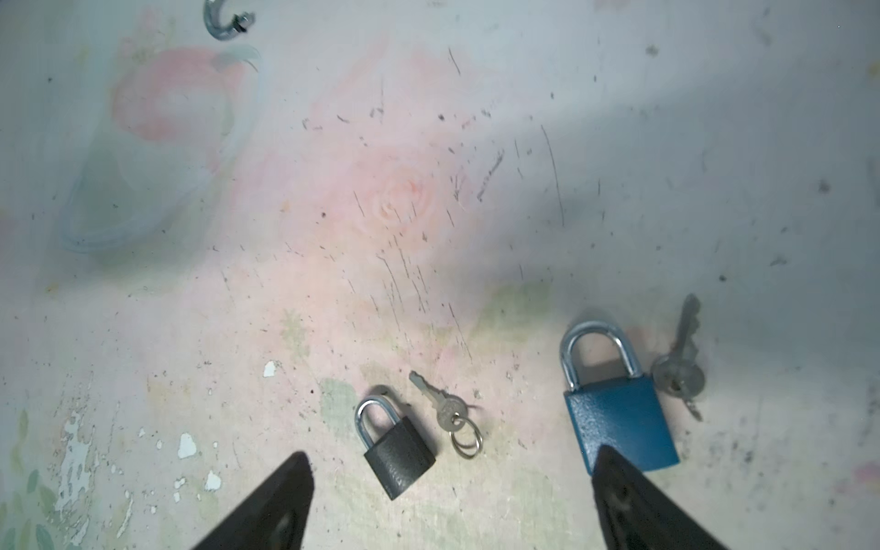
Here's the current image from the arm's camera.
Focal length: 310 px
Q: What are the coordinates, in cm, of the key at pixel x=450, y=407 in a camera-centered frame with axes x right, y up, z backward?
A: (0.2, -6.1, -16.9)
